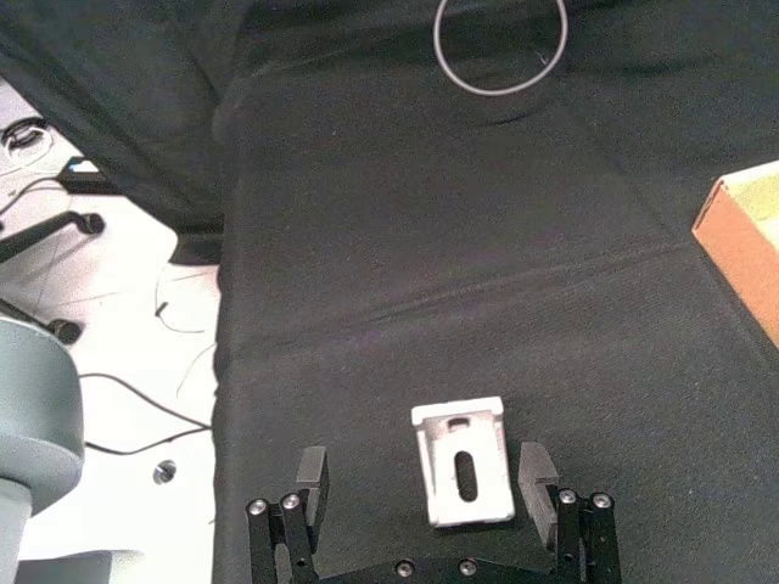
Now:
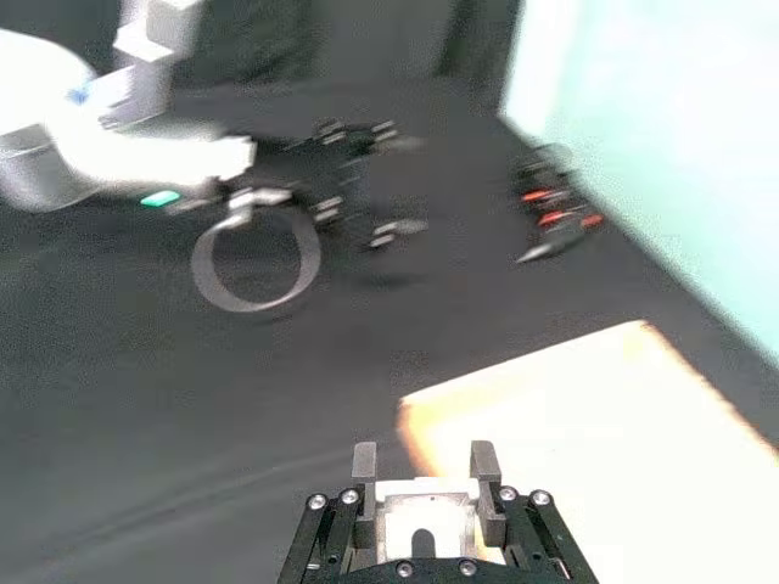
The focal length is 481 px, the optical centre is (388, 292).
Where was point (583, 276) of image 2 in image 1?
out of view
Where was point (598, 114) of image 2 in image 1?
out of view
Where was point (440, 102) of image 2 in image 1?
out of view
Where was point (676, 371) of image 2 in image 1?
out of view
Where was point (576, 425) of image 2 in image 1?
out of view
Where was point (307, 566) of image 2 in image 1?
on the gripper
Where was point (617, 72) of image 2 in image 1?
out of view
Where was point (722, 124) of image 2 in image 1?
out of view
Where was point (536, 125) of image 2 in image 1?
out of view
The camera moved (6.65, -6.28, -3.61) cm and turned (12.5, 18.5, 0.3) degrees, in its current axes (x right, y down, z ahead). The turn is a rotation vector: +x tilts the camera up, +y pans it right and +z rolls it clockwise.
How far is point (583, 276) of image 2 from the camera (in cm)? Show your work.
Match in image 1: out of view, so can't triangulate
Depth by eye ~ 46.7 cm
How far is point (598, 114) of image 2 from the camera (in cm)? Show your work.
Match in image 1: out of view, so can't triangulate
Depth by eye ~ 89.6 cm
